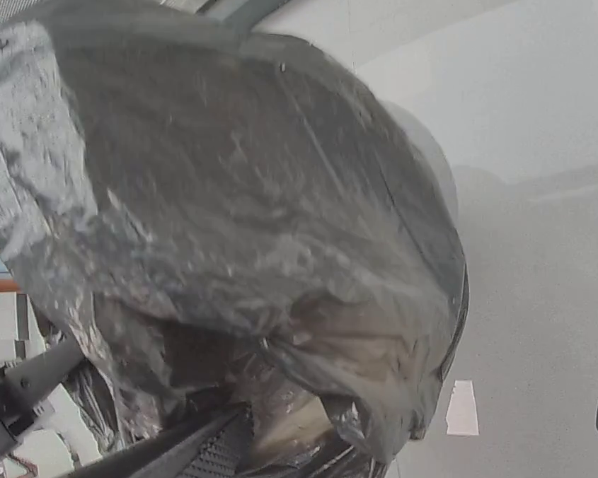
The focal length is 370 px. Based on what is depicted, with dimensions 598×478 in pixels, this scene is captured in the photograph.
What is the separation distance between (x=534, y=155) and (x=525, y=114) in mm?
44

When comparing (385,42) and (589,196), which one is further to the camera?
(385,42)

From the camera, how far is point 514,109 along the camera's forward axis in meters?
0.30

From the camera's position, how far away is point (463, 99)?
0.34 m

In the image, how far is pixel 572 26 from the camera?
0.26 m

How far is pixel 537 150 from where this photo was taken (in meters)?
0.28

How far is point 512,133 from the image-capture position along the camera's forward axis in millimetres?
300

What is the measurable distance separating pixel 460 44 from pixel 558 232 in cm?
23.2

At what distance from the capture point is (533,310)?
278 mm

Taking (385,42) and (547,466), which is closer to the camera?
(547,466)

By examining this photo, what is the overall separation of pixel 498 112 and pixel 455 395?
0.29m

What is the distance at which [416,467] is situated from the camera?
1.166ft

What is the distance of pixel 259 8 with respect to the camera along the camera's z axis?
1.987 feet

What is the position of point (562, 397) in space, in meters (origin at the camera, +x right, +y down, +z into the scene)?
(0.222, 0.147, 0.253)

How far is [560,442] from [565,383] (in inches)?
2.33

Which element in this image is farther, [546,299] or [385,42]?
[385,42]

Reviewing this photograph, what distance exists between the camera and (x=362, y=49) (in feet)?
1.45

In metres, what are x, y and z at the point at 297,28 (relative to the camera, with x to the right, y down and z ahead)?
(-0.018, -0.332, 0.550)

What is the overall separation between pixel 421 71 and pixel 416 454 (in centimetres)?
43.0

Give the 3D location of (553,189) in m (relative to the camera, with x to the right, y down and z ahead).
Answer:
(0.222, -0.044, 0.270)

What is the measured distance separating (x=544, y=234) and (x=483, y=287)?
7.8 cm
